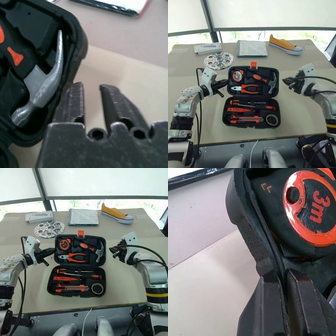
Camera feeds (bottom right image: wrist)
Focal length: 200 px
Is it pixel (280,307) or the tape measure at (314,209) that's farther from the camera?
The tape measure at (314,209).
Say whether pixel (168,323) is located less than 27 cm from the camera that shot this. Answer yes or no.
Yes.
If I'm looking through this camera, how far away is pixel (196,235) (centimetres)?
25.1 cm.
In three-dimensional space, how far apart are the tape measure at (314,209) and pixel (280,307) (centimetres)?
6.7 cm.
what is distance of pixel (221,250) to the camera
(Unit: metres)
0.224 m.
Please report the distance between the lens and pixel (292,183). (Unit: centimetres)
10.9 cm.
